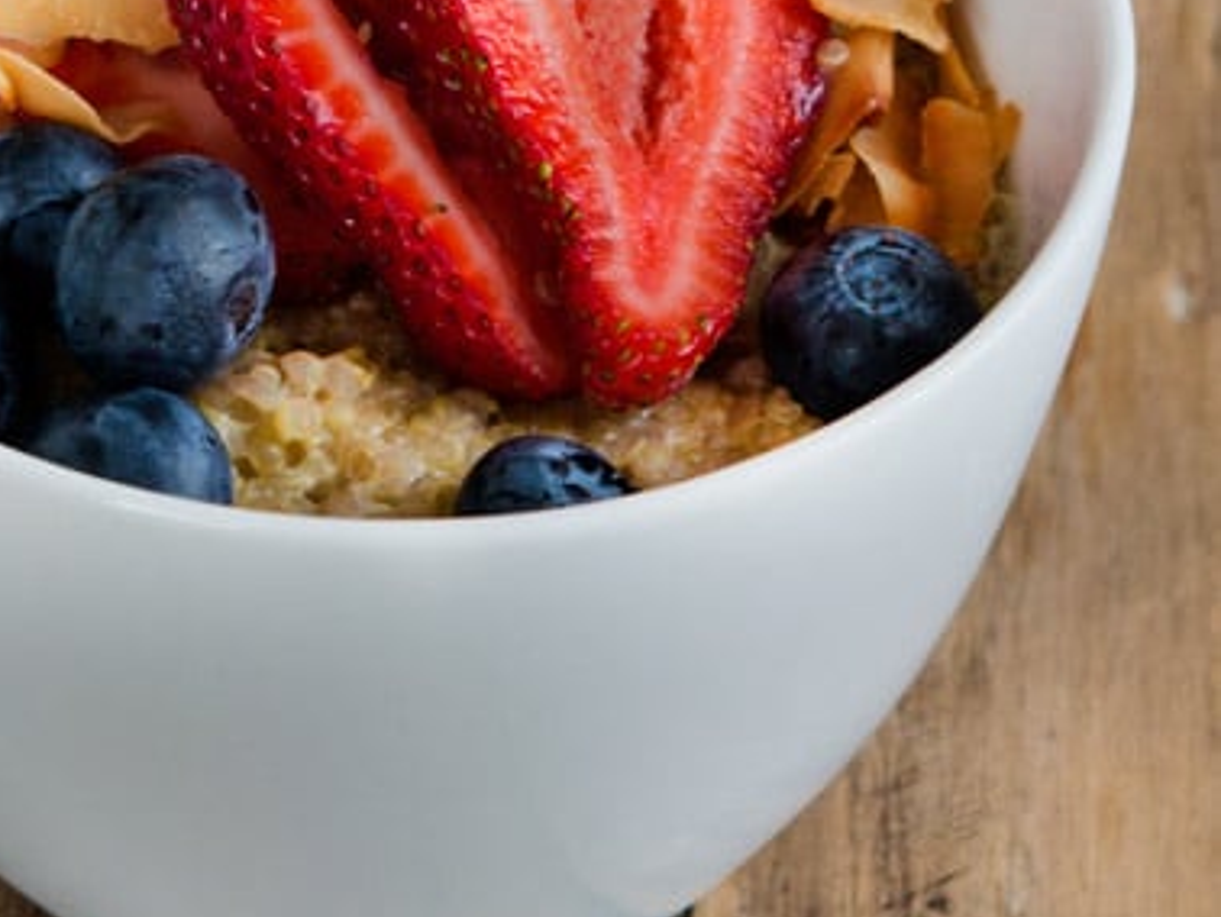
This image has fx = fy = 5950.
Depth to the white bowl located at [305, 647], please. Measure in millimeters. 426 millimeters
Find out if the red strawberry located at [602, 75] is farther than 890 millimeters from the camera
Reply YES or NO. NO
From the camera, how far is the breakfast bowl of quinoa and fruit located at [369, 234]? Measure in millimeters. 463 millimeters
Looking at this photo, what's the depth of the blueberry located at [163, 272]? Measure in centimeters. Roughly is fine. 45 centimeters
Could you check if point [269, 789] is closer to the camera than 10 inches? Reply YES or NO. NO
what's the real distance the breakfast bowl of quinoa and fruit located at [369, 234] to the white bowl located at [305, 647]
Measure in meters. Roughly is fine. 0.05 meters
